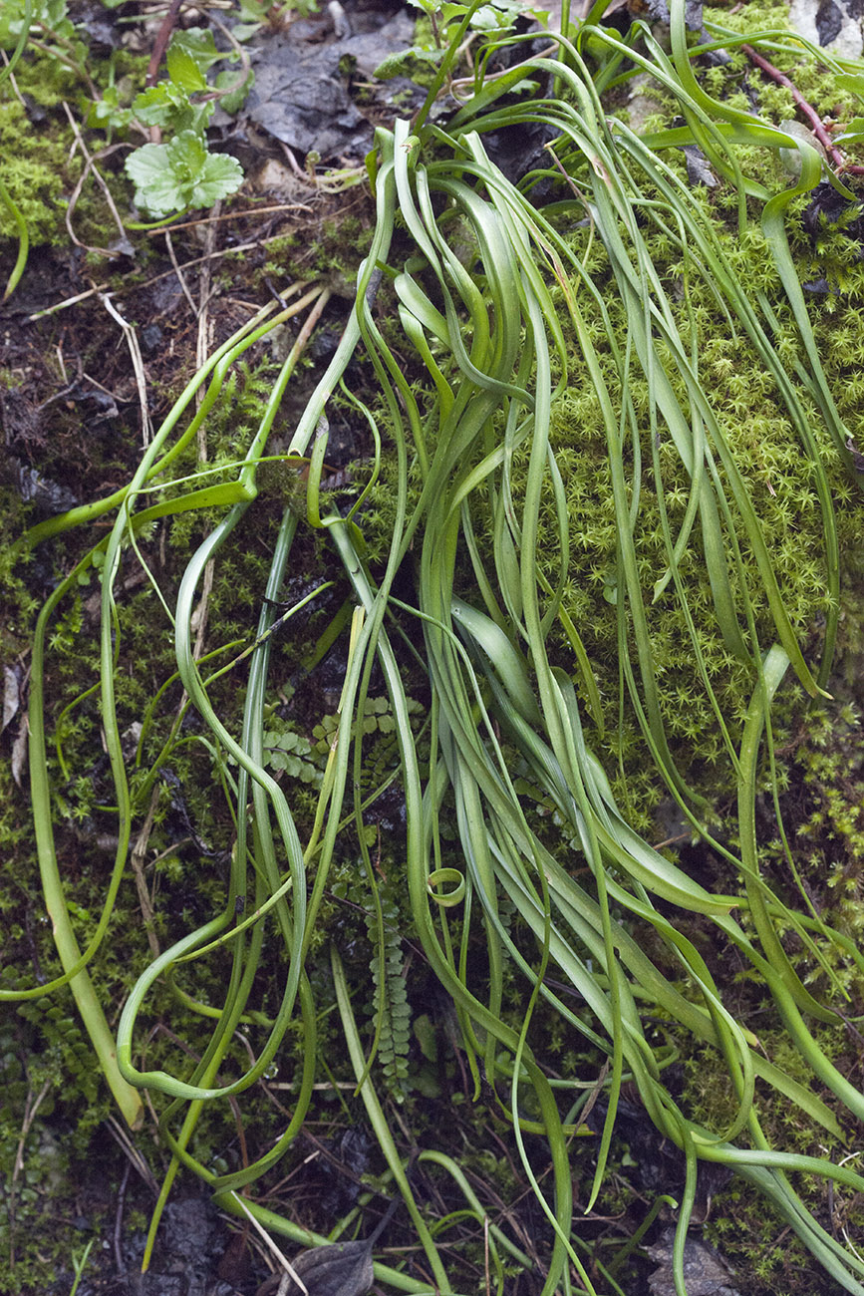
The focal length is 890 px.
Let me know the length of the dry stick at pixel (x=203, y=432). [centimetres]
Approximately 15.6 centimetres

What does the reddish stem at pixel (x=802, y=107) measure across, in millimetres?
Approximately 3 millimetres

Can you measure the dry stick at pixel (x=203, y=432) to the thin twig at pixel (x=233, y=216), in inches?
Approximately 3.3 inches

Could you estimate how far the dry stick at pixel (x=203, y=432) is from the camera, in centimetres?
Approximately 28.9 centimetres

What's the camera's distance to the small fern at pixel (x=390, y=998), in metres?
Approximately 0.266 metres

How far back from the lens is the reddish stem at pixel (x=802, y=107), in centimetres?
Approximately 28.6 centimetres

